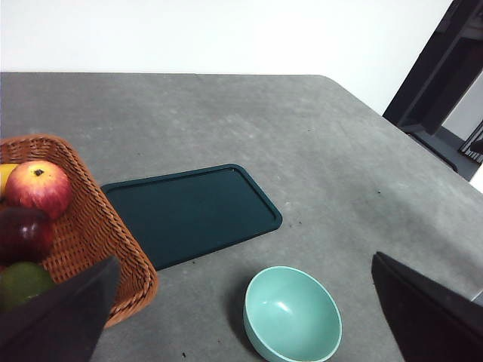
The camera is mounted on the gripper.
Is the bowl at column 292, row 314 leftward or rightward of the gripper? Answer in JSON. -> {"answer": "right"}
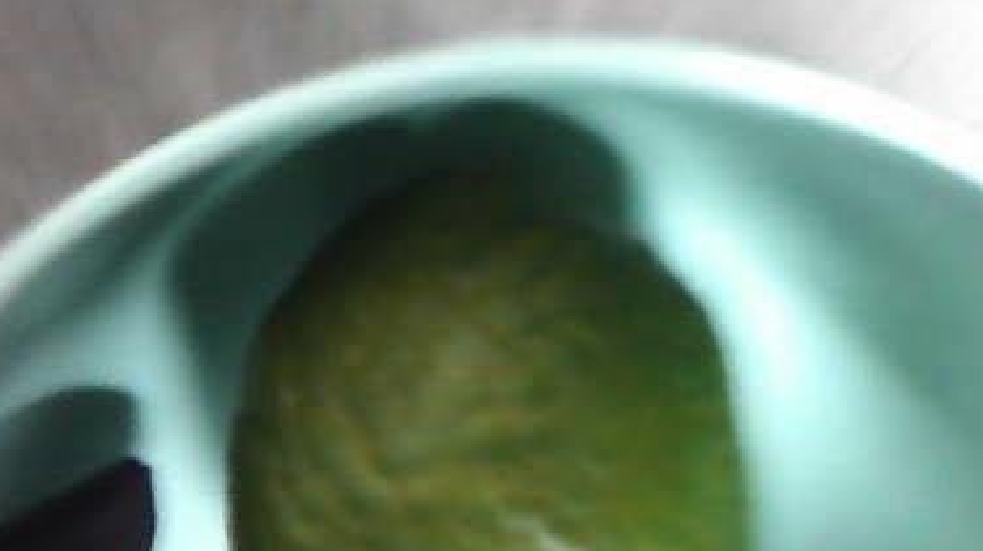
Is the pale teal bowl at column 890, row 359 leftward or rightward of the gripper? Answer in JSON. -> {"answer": "right"}
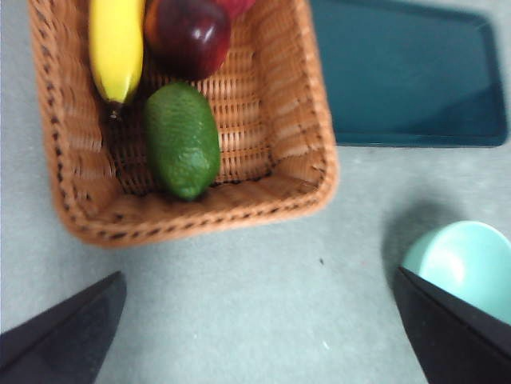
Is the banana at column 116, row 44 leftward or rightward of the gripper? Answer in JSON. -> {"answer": "left"}
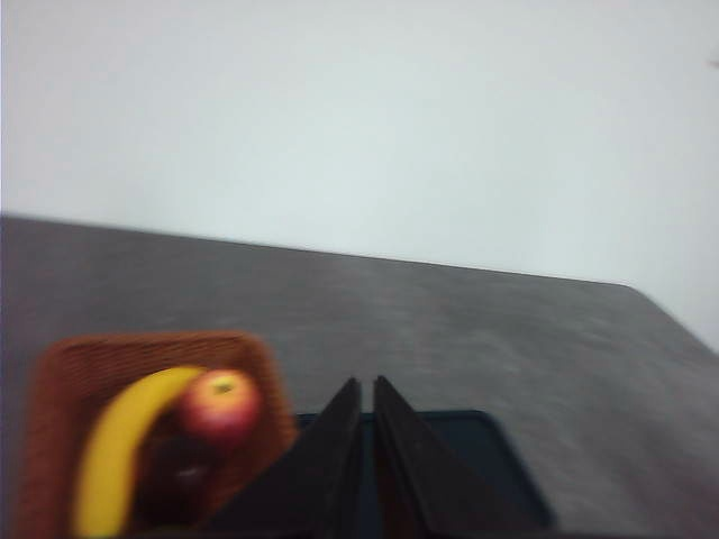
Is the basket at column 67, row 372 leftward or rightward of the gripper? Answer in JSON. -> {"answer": "left"}
